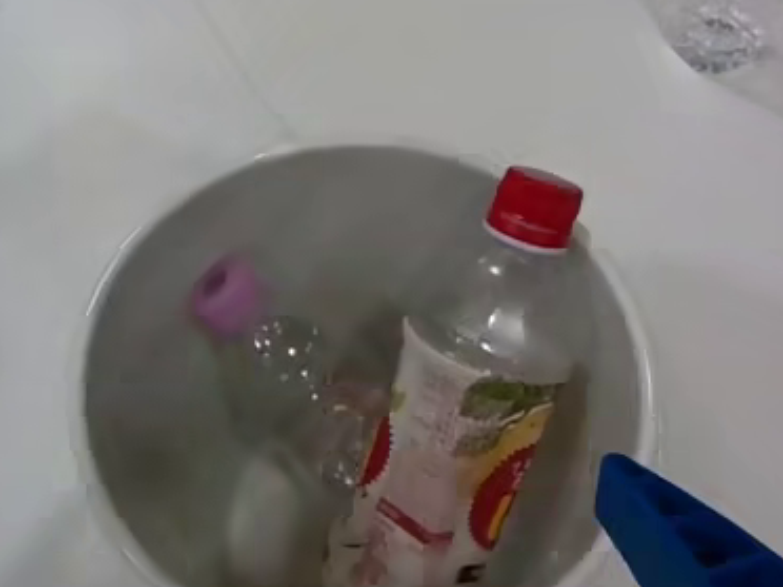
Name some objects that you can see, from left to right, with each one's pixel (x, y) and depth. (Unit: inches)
1. pink bottle cap: [226, 299], 14.7 in
2. clear plastic bottle: [280, 383], 16.3 in

